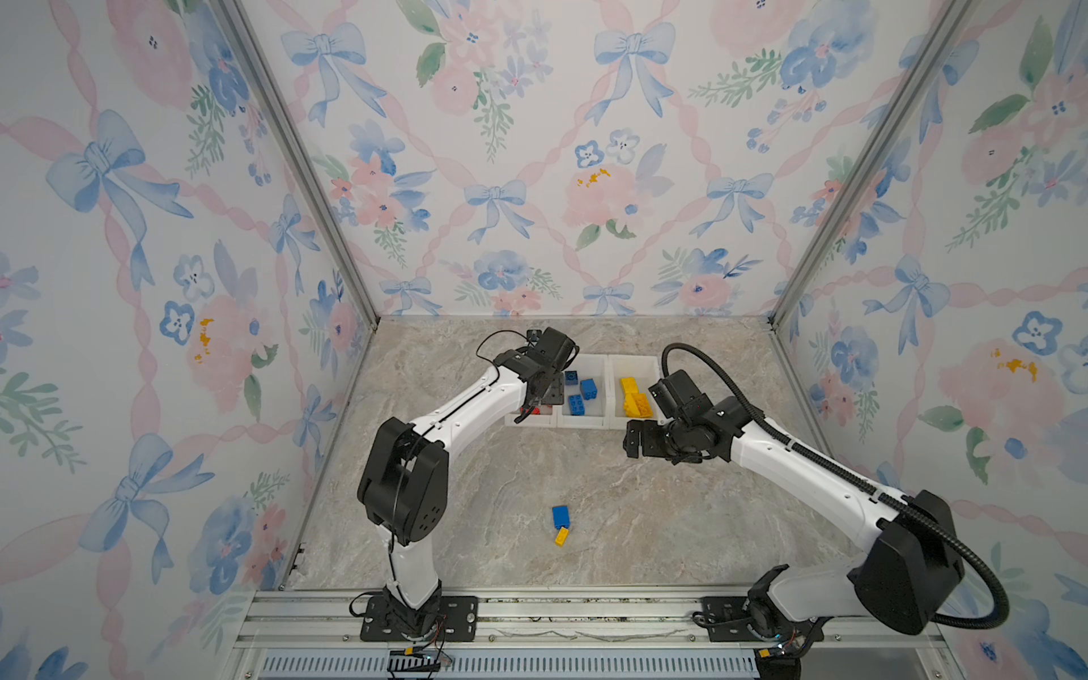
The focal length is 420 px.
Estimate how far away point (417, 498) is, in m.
0.478
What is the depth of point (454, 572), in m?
0.807
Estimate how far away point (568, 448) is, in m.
0.973
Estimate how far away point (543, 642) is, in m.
0.744
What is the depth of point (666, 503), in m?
0.894
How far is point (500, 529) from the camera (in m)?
0.860
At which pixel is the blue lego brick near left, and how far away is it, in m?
(577, 408), 1.018 m
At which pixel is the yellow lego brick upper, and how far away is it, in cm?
(630, 386), 106.0 cm
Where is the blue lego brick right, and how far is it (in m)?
(589, 386), 1.052 m
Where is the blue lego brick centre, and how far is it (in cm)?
(562, 517), 87.0 cm
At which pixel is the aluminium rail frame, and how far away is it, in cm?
(538, 636), 74.4 cm
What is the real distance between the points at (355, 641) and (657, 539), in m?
0.580
